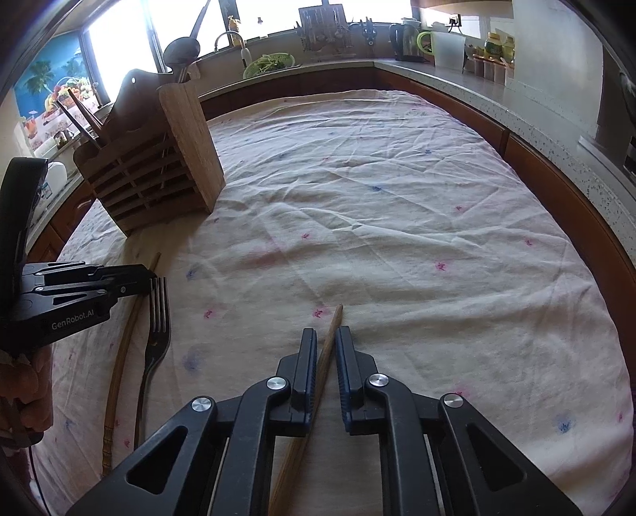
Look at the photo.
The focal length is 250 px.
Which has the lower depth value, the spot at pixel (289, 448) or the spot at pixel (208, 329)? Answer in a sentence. From the camera's viewpoint, the closer of the spot at pixel (289, 448) and the spot at pixel (208, 329) is the spot at pixel (289, 448).
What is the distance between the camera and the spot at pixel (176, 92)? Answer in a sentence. The camera is separated from the spot at pixel (176, 92) by 0.142 m.
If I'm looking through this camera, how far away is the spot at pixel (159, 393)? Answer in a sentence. The z-distance from the camera to the spot at pixel (159, 393) is 0.116 m.
